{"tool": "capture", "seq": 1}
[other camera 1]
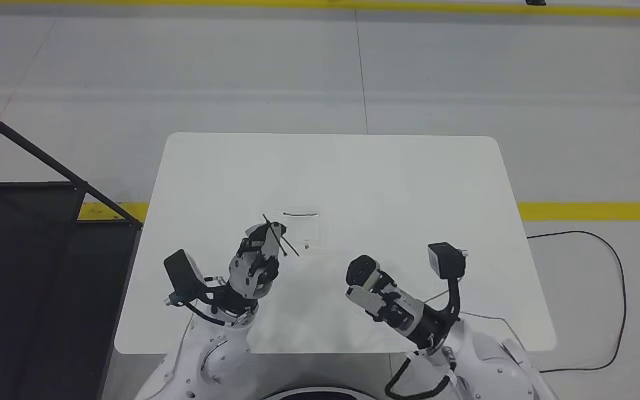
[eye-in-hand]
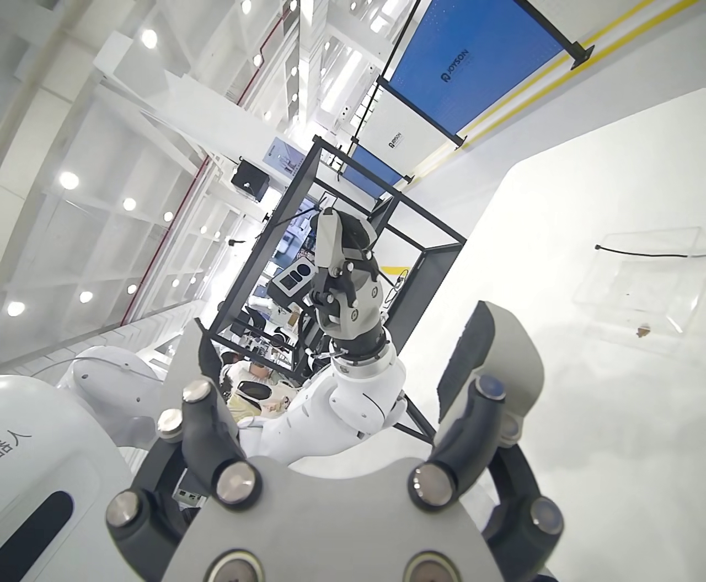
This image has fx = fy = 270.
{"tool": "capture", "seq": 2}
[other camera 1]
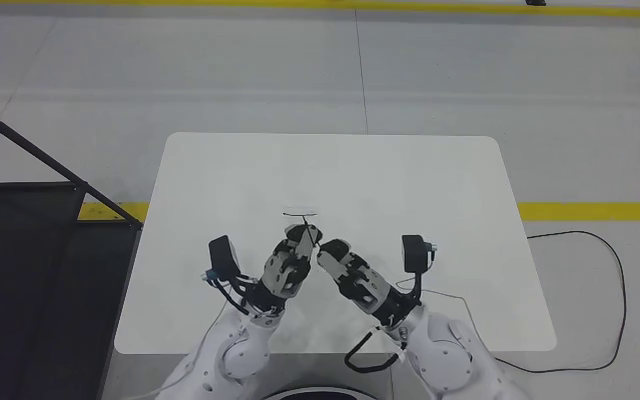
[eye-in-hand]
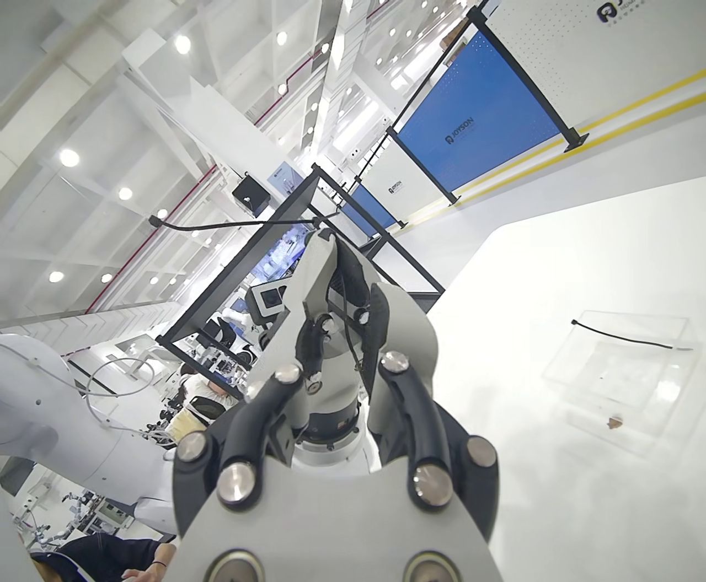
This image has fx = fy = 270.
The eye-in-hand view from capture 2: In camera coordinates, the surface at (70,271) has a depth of 3322 millimeters.
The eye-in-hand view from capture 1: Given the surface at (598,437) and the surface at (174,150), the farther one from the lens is the surface at (174,150).
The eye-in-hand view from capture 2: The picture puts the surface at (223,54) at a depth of 2638 millimeters.
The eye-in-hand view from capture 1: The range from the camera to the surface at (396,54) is 2455 millimeters.
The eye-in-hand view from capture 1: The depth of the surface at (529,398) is 73 millimeters.
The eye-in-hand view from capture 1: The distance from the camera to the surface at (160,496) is 62 millimeters.
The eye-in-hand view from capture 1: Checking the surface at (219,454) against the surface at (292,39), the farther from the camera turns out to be the surface at (292,39).
